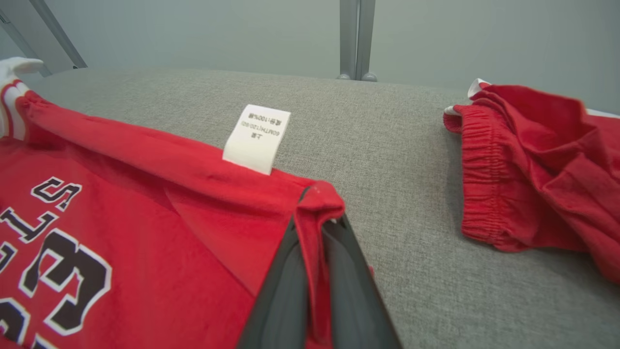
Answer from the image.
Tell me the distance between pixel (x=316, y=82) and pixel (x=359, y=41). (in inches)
12.1 in
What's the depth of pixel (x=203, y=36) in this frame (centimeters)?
60.1 cm
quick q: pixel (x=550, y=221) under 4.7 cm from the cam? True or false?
false
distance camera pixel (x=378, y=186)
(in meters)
0.164 m
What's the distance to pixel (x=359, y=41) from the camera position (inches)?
20.5 in
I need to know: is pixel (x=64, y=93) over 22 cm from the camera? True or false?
true
